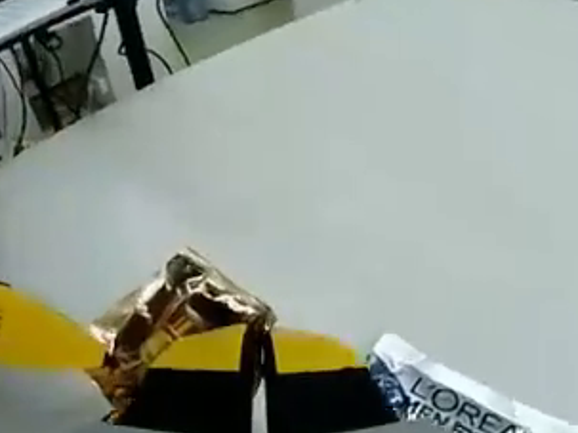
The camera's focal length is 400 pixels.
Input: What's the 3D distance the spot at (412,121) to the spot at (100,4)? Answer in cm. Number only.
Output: 34.6
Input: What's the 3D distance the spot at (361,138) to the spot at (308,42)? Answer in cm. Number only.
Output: 24.1
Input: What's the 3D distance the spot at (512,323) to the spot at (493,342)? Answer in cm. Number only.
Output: 1.6
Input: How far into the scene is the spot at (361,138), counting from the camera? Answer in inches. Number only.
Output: 12.2
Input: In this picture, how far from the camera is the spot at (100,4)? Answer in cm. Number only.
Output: 35.6
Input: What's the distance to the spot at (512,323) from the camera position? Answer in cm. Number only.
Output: 17.5
